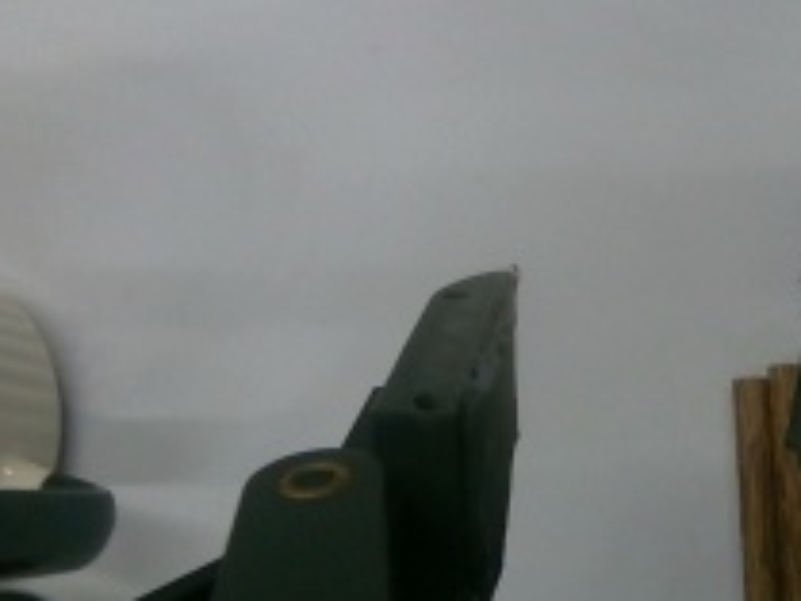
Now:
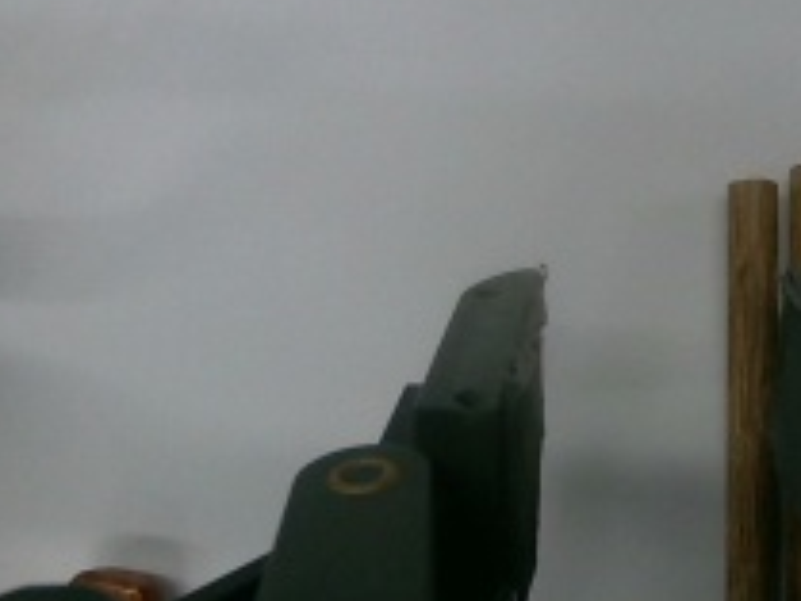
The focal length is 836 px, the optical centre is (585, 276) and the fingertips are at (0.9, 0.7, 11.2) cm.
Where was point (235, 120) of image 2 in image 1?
[358, 340]
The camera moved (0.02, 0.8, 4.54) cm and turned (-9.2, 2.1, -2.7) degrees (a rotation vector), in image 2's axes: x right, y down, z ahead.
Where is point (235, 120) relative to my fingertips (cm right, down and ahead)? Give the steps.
In image 1: (358, 340)
Lens distortion: small
Without the rotation = (358, 340) rotated by (9.2, -2.1, 2.7) degrees = (325, 194)
Parallax in x = 325 − 235 = 90 px
Pixels from centre = 325 − 585 = -260 px
Depth = (focal length × move right − pixels from centre × move ahead) ÷ parallax = (836 × 0.02 − (-260) × 4.54) ÷ 90 = (16.72 − (-1180.4)) ÷ 90 = 1197.12 ÷ 90 = 13.3 cm
Right of the camera = (x − centre x) × depth ÷ focal length = (235 − 585) × 13.3 ÷ 836 = -5.6 cm
Down from the camera = (y − centre y) × depth ÷ focal length = (120 − 276) × 13.3 ÷ 836 = -2.5 cm
From the fingertips = (right, down, depth) − fingertips = (-5.6, -2.5, 13.3) − (0.9, 0.7, 11.2) = (-6.5, -3.2, 2.1) cm
Between the fingers? no
